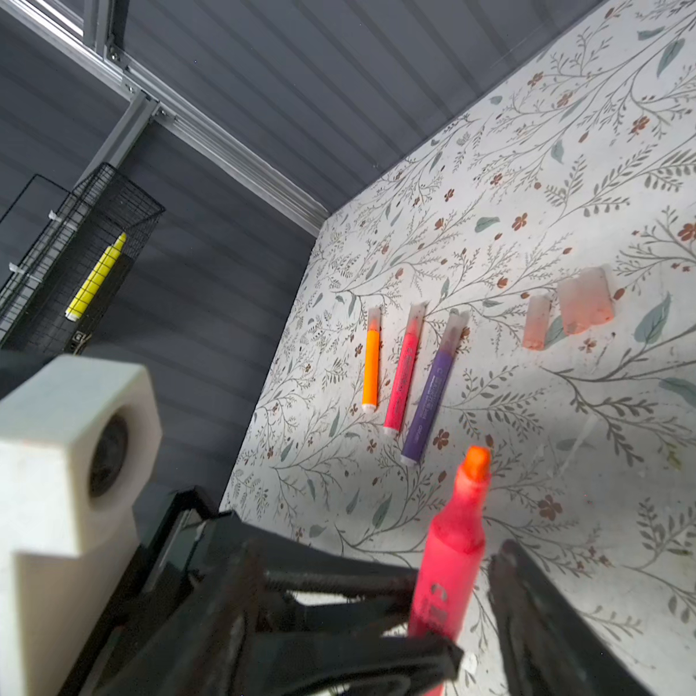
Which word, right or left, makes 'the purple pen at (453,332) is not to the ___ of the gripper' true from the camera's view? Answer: left
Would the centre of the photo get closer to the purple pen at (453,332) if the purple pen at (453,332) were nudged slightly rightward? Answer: no
